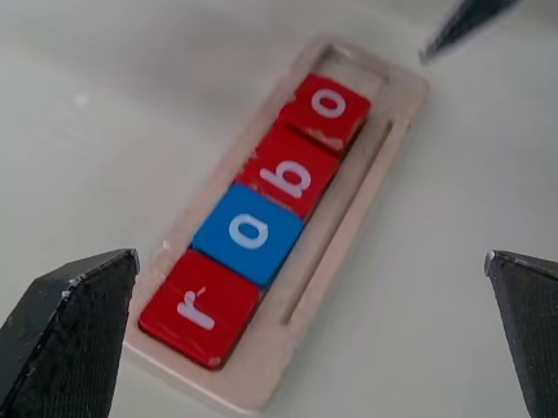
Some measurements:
**Question:** Find the depth of point (x=222, y=369). Measure in millimetres.
**Answer:** 161

**Question:** Where along the depth axis is point (x=234, y=330), counting from the camera (millimetres)?
**Answer:** 164

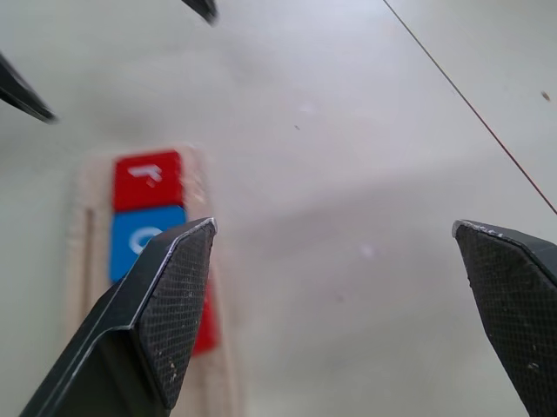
**Question:** Find the depth of point (x=491, y=242). Measure in millimetres.
**Answer:** 83

**Question:** Where along the depth axis is point (x=92, y=212), counting from the camera (millimetres)?
**Answer:** 151

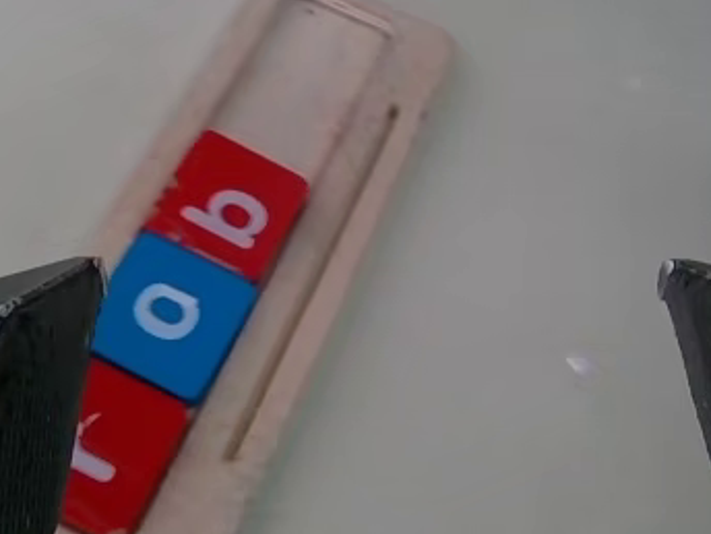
**Question:** Find the depth of point (x=362, y=38). Measure in millimetres.
**Answer:** 225

**Question:** Where along the depth axis is point (x=282, y=201), counting from the camera (millimetres)?
**Answer:** 196

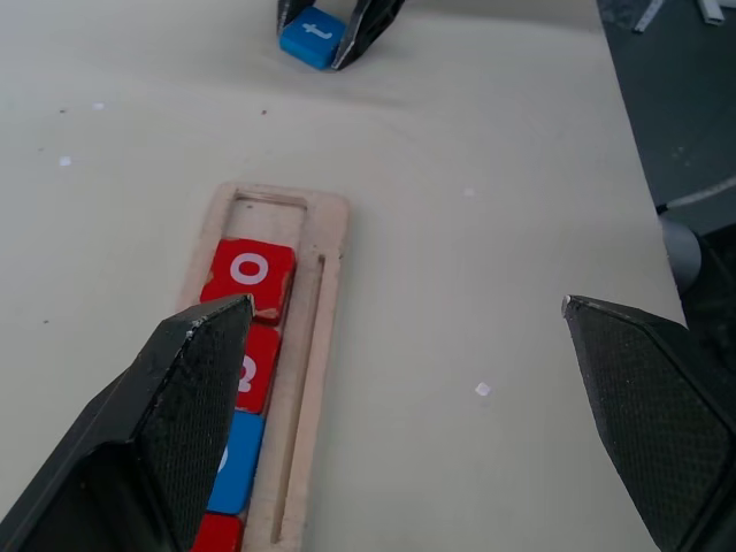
**Question:** Find the depth of point (x=254, y=30). Measure in millimetres.
**Answer:** 242

**Question:** Where along the depth axis is point (x=685, y=446), counting from the camera (millimetres)?
**Answer:** 62

